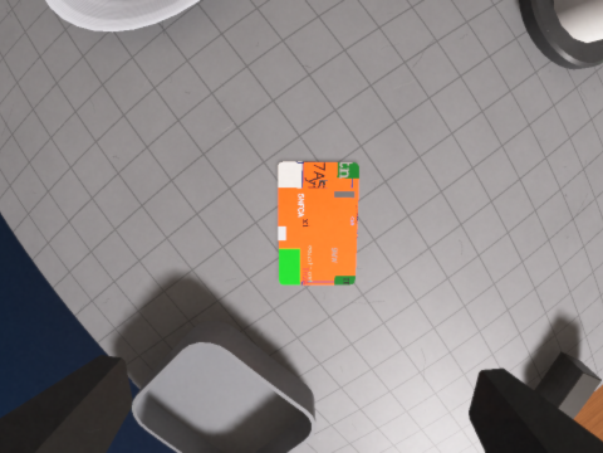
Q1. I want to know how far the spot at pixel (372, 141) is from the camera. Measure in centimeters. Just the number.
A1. 25.9

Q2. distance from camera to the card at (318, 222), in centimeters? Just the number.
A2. 27.0

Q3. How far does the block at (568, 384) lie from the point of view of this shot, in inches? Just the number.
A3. 10.7

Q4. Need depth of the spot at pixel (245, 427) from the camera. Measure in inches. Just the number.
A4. 12.1

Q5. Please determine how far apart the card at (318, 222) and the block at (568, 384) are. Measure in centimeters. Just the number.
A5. 25.9

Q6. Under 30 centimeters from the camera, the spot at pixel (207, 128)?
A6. Yes

